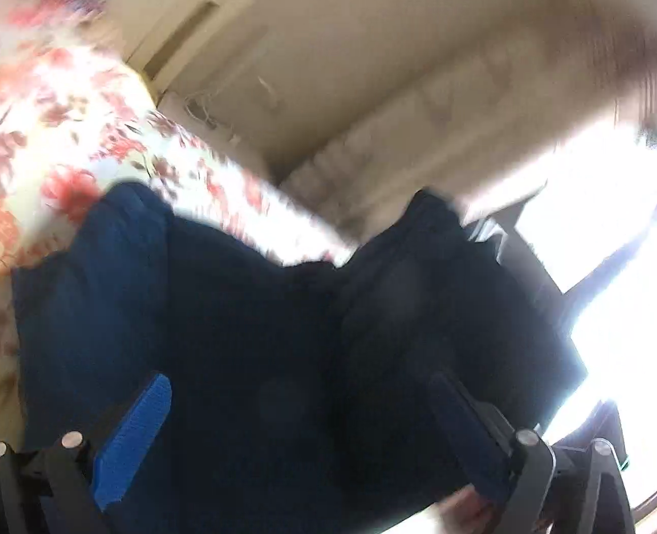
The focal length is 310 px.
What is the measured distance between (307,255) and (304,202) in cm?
68.1

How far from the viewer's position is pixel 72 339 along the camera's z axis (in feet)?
0.424

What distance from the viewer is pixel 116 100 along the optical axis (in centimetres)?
33.7

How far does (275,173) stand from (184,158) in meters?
0.882

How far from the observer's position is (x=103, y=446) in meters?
0.053

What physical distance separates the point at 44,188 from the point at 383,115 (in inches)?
46.77

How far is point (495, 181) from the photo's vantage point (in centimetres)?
81.1

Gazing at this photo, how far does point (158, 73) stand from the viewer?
0.892 metres

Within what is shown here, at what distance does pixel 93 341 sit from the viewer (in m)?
0.140

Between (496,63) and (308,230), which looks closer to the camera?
(308,230)

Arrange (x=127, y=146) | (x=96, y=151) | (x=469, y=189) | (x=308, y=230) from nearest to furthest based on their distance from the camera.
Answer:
1. (x=96, y=151)
2. (x=127, y=146)
3. (x=308, y=230)
4. (x=469, y=189)

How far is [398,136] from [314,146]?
0.459 metres

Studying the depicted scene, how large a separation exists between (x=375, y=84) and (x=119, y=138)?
4.144ft

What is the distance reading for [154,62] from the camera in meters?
0.859

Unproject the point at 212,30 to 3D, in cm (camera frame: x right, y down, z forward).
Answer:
(-39.4, -88.2, 85.8)

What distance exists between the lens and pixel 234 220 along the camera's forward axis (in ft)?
1.465

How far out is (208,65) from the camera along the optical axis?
97.3 cm

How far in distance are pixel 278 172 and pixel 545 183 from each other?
121.0 cm

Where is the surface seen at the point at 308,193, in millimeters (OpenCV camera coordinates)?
(-77, -293, 1223)

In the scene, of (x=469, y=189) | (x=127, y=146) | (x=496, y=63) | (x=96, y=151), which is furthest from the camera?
(x=496, y=63)

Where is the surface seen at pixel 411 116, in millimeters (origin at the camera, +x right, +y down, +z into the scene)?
(338, -595, 1116)

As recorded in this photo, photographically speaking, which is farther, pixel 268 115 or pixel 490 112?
pixel 268 115

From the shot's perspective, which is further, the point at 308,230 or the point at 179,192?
the point at 308,230
